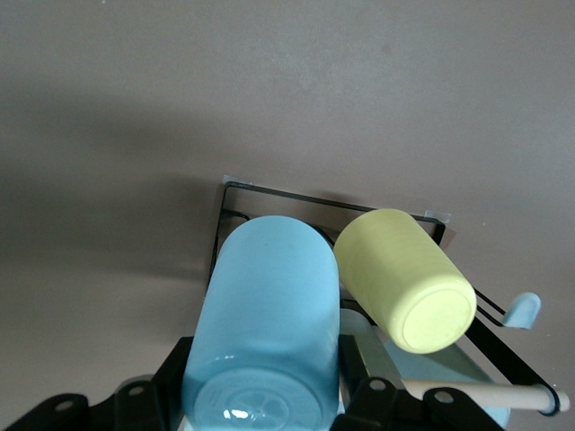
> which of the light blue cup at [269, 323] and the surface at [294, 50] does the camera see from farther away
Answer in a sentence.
Of the light blue cup at [269, 323] and the surface at [294, 50], the more distant from the viewpoint is the surface at [294, 50].
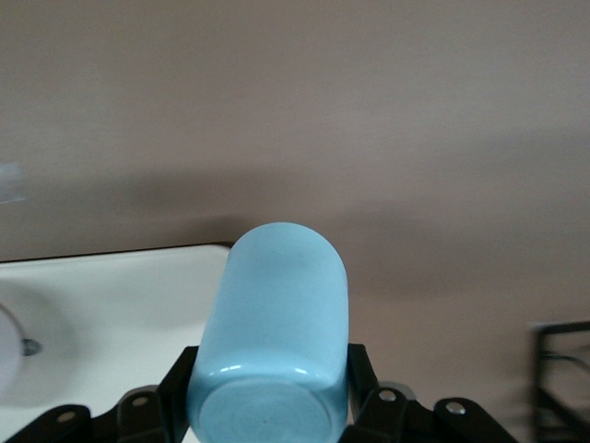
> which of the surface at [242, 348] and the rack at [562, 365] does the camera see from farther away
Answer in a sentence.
Of the surface at [242, 348] and the rack at [562, 365], the more distant from the viewpoint is the rack at [562, 365].
